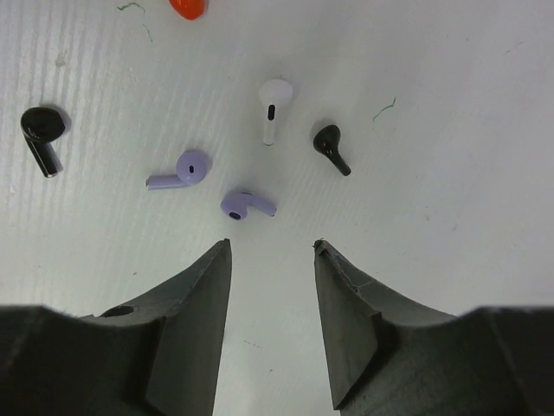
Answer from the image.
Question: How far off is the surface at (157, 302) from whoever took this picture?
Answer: Looks like 80 mm.

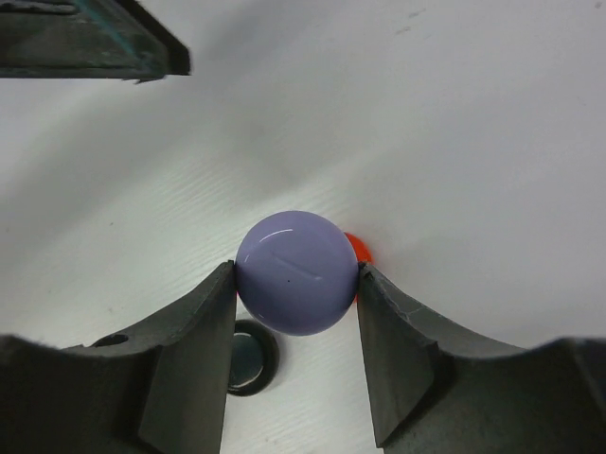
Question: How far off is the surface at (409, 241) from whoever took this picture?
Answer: Looks like 242 mm.

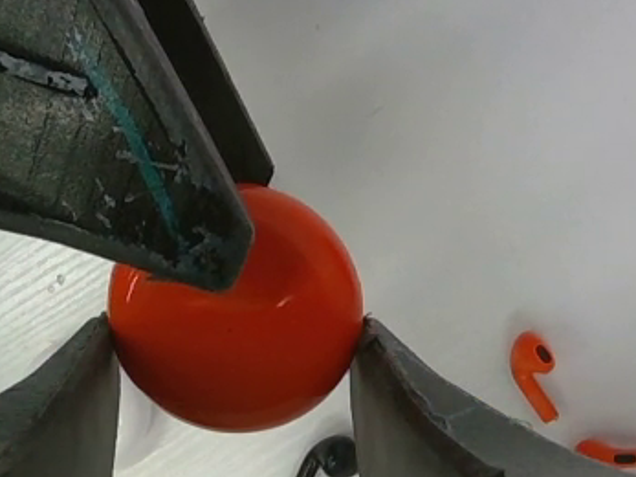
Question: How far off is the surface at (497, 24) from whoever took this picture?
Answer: Looks like 266 mm.

